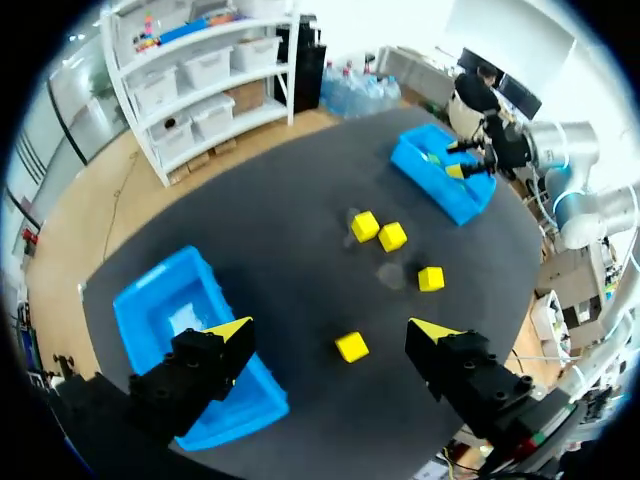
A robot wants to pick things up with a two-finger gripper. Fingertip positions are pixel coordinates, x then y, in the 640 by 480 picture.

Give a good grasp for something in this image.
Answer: [[343, 238], [379, 219]]

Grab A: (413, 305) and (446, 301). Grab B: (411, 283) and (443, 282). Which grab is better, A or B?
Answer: B

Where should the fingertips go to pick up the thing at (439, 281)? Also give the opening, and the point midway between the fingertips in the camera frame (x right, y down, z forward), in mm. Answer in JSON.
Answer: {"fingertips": [[420, 303], [434, 261]], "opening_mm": 83, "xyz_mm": [163, 62, 318]}

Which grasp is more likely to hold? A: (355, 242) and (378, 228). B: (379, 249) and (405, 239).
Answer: B

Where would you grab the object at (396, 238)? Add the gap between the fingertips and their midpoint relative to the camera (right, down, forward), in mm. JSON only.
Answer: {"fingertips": [[385, 224], [394, 255]], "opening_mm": 58, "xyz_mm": [100, -8, 341]}

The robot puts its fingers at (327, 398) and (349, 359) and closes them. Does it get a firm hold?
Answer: No

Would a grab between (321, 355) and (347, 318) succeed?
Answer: No

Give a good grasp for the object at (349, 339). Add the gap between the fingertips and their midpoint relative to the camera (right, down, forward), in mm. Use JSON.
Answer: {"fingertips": [[332, 355], [365, 337]], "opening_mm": 53, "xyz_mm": [26, 138, 261]}

